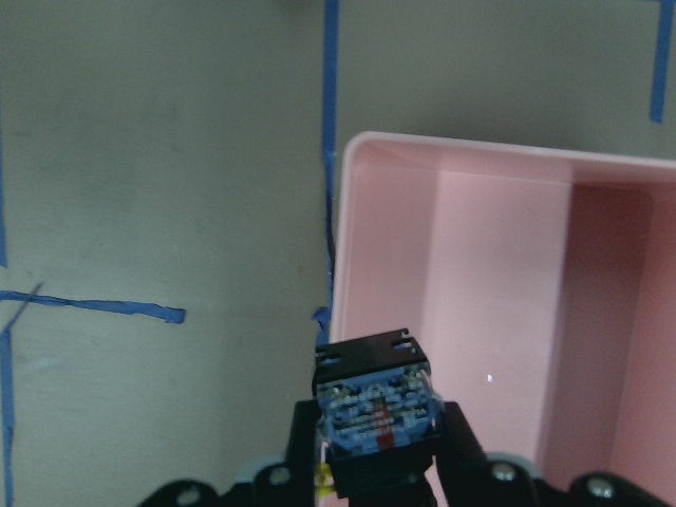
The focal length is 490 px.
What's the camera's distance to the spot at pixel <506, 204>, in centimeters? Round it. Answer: 36
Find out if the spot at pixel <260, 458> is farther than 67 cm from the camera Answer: no
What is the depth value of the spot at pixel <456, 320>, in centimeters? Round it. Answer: 37
